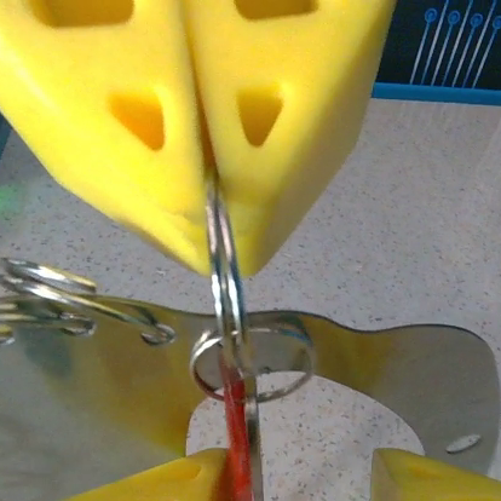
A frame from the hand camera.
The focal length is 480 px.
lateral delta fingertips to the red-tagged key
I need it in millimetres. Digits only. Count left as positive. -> 12
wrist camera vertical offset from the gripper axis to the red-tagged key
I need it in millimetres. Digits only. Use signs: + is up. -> 7
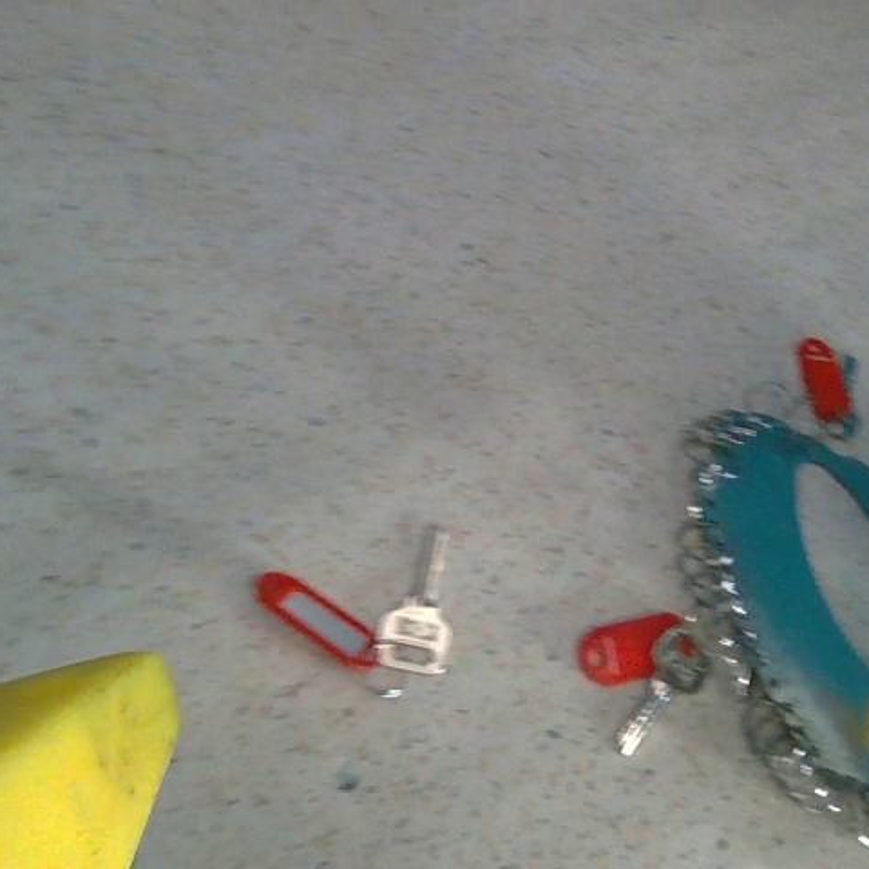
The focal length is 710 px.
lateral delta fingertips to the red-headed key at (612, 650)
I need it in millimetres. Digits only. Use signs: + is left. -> -35
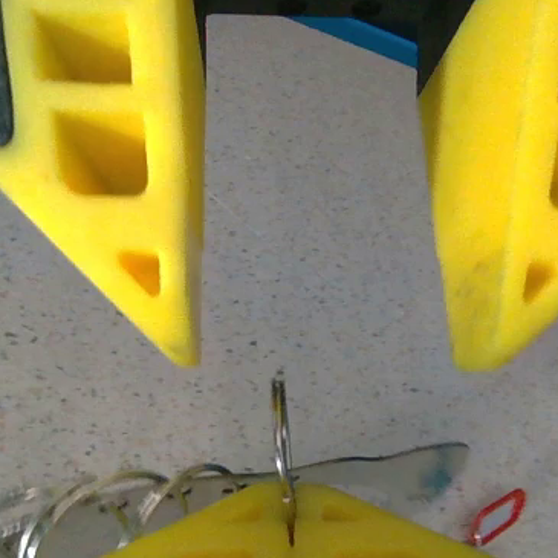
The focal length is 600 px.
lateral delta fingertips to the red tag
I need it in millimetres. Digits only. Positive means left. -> -120
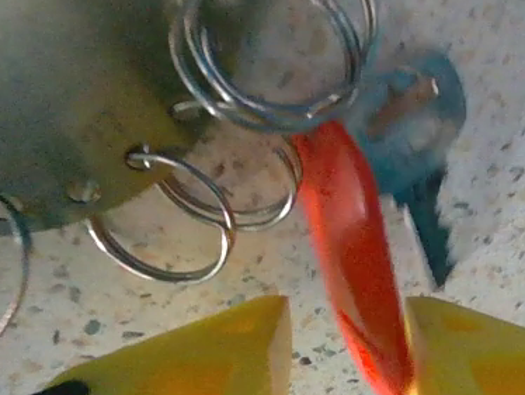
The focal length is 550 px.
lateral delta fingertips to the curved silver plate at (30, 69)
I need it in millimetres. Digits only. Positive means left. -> 41
